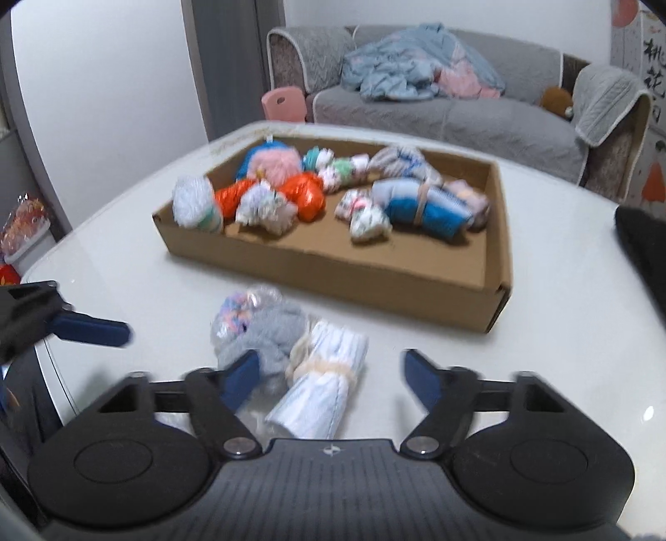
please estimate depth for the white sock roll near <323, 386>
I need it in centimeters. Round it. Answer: It's 13 centimeters away.
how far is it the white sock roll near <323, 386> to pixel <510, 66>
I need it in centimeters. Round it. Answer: roughly 172 centimeters
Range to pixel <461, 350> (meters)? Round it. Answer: About 0.20 meters.
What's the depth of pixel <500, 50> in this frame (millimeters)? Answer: Looks like 1044 millimeters.
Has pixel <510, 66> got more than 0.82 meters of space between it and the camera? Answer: Yes.
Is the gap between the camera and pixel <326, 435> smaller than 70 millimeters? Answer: No.
